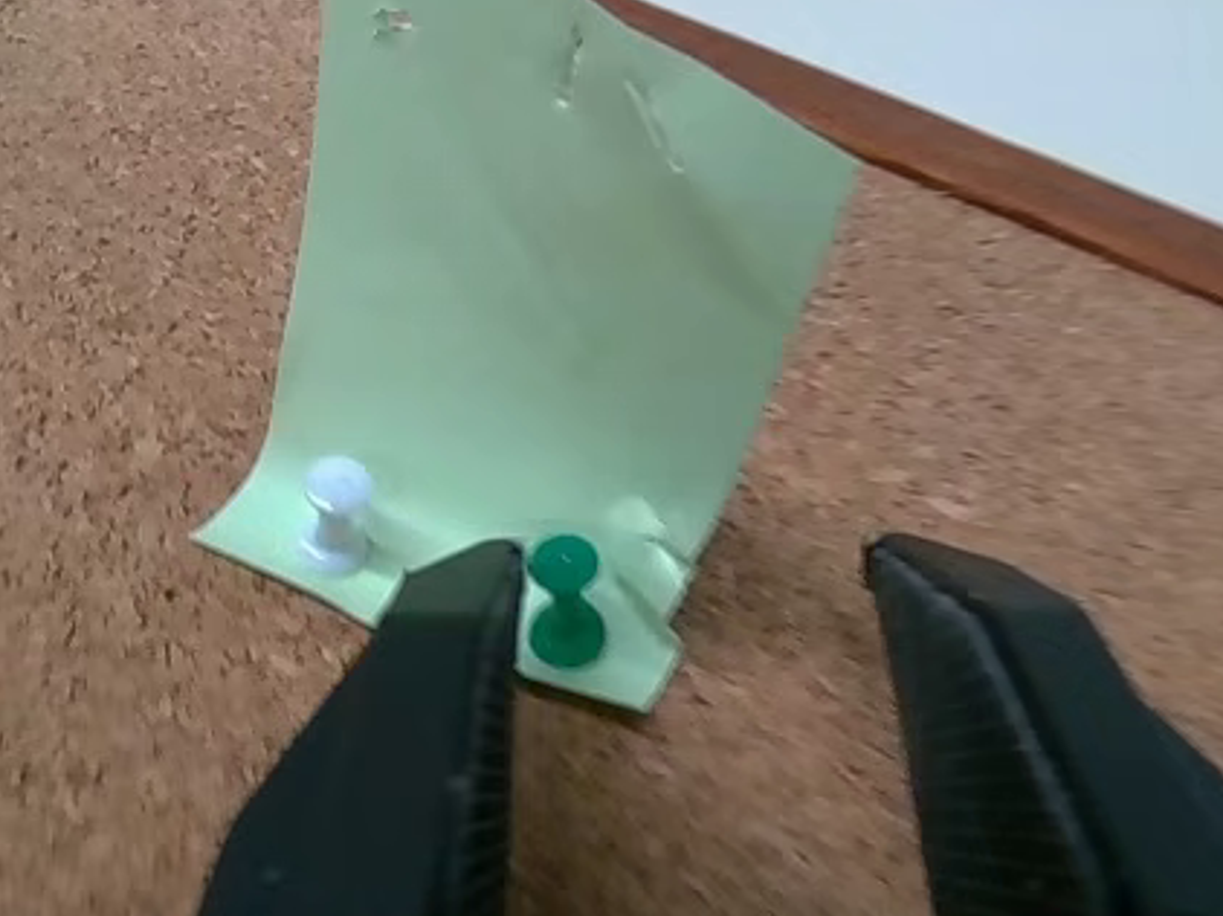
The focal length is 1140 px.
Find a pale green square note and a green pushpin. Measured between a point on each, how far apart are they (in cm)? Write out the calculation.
Pale green square note: at (540, 300), depth ≈ 11.0 cm
Green pushpin: at (563, 598), depth ≈ 11.3 cm
Offset across the image ≈ 2.9 cm
Depth offset = 11.3 - 11.0 = 0.3 cm
Distance = sqrt(offset across the image^2 + depth offset^2) = sqrt(2.9^2 + 0.3^2) = 2.9 cm
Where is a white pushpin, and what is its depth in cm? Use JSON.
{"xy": [337, 511], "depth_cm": 11.3}
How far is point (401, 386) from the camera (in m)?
0.120
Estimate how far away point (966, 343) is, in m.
0.155
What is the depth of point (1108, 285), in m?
0.168
